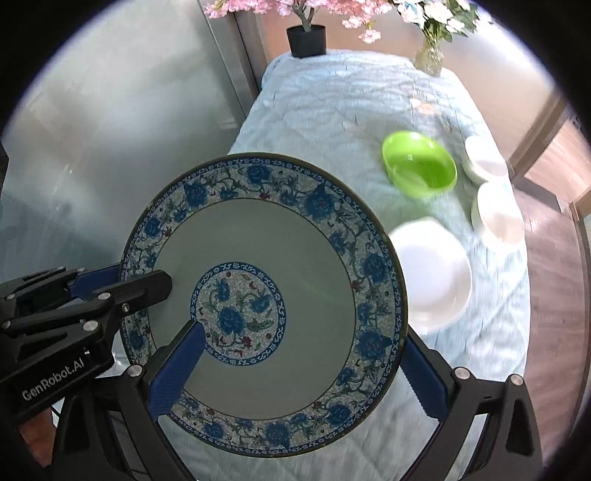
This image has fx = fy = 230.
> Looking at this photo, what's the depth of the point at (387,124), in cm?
Depth: 37.4 cm.
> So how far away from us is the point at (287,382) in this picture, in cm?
Somewhere near 11.3 cm.
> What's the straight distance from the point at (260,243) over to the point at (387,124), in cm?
About 40.9 cm apart.
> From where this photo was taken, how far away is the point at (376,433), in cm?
22.1 cm from the camera.
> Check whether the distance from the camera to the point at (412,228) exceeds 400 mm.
No.
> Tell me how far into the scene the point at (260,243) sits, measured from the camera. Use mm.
Depth: 127 mm.
